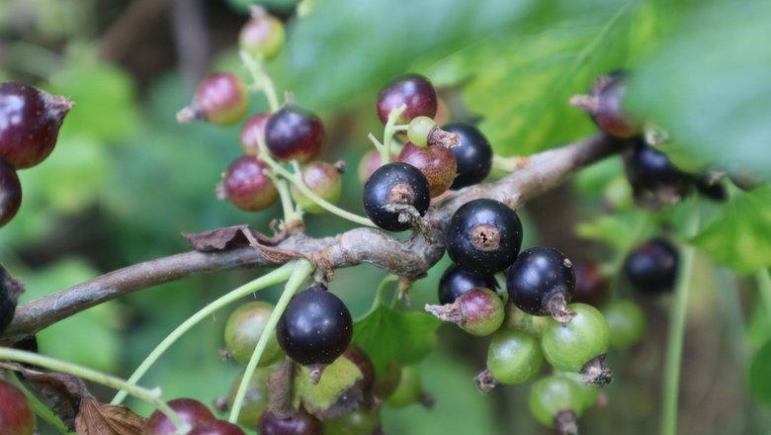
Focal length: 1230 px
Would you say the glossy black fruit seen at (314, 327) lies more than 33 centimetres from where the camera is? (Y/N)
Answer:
N
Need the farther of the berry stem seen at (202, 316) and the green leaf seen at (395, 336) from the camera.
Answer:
The green leaf
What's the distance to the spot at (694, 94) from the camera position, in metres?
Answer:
0.117 metres
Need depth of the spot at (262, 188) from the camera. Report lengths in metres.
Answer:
0.180 metres
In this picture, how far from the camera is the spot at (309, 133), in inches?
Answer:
6.9 inches
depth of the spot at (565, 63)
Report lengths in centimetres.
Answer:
19.9 centimetres
